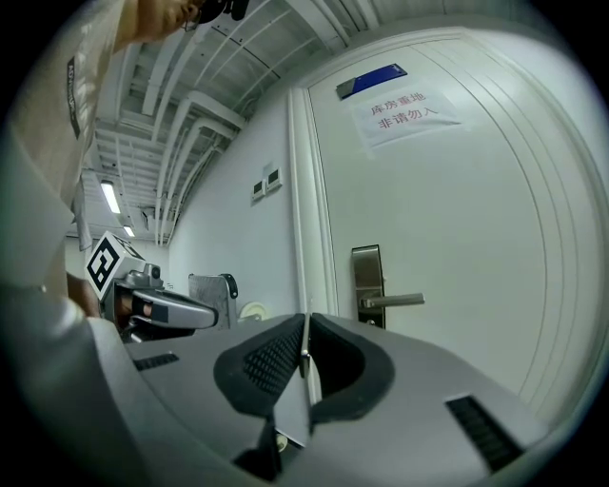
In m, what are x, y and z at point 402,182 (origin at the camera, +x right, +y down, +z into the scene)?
(0.240, -0.159, 0.302)

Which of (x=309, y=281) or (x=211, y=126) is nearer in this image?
(x=309, y=281)

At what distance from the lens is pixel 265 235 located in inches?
23.37

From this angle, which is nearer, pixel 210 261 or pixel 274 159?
pixel 274 159

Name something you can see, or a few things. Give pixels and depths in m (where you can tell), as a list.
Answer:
- white panelled door [477,220]
- white paper notice [405,112]
- door lock [366,282]: 0.335 m
- level lever handle [394,301]: 0.246 m

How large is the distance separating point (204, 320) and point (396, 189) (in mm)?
449

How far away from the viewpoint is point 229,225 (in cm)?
81.3

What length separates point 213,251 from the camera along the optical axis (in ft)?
3.134

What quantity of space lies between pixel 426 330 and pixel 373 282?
17.6 cm

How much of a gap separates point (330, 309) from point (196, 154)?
7.114 feet

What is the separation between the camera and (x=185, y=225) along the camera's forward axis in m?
1.967

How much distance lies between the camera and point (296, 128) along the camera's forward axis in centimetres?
51.5

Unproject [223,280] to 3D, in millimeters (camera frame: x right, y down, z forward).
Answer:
(-267, 110, 412)

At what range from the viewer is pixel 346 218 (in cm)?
39.0

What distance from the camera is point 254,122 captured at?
83.5 centimetres

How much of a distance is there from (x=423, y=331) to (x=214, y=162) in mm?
1990

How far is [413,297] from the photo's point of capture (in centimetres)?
22.8

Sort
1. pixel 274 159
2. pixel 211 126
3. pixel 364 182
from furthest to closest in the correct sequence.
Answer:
pixel 211 126, pixel 274 159, pixel 364 182
